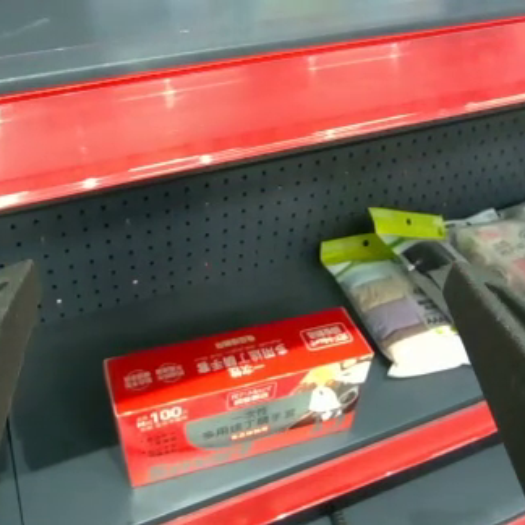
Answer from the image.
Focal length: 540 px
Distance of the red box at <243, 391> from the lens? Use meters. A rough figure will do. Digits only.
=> 0.46
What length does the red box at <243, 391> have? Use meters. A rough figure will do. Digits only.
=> 0.23
